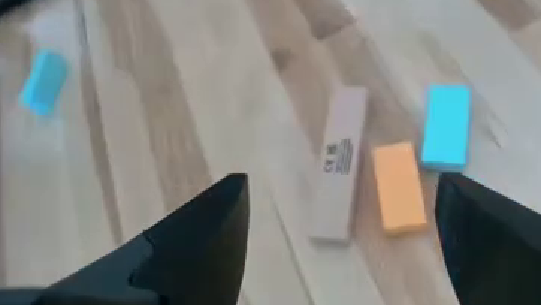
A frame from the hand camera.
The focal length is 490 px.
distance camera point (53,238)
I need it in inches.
Roughly 17.8 in
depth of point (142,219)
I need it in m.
Roughly 0.423 m
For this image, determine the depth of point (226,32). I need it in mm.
Roughly 475 mm
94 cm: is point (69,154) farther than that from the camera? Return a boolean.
False
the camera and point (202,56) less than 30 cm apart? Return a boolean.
False
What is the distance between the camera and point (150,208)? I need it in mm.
Roughly 425 mm
